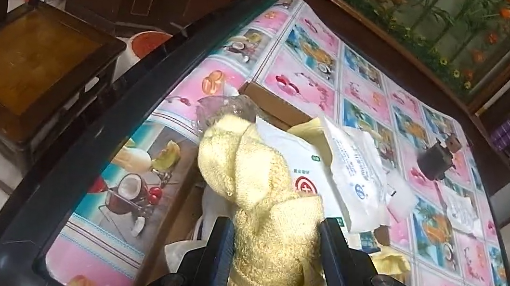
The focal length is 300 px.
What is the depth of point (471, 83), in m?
1.405
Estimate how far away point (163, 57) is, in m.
0.345
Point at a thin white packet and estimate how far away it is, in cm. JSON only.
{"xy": [357, 170], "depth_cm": 24.5}
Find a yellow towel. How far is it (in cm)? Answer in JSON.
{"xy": [274, 283], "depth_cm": 11.4}
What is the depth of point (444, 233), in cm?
45.1
